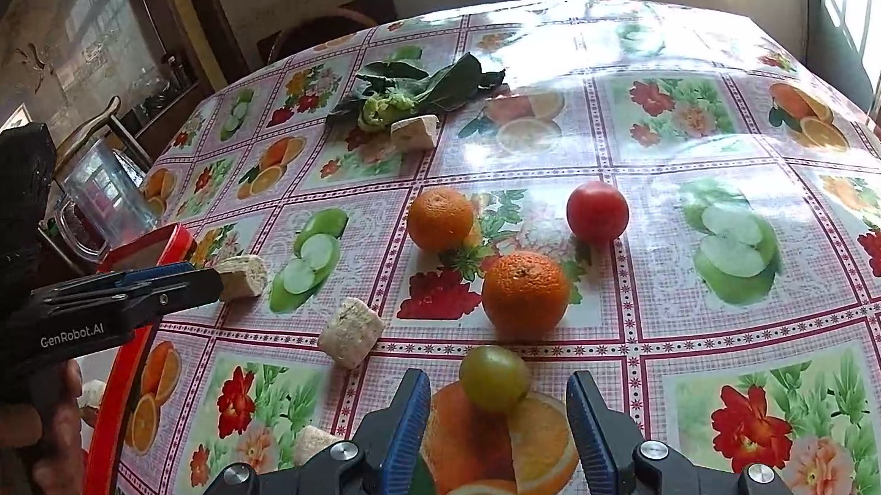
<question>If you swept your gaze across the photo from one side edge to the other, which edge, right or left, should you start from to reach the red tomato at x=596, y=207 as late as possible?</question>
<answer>left</answer>
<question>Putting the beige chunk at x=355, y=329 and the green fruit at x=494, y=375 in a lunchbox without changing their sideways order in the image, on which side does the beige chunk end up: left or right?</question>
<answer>left</answer>
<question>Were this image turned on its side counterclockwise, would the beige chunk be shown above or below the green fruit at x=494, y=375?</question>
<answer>below</answer>
